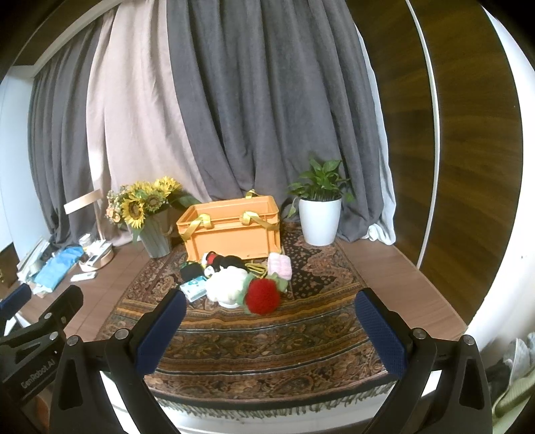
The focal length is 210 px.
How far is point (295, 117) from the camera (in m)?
0.620
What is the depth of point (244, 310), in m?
0.419
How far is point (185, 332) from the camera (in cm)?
36.1
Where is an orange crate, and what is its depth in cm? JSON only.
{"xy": [225, 228], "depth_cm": 55.5}
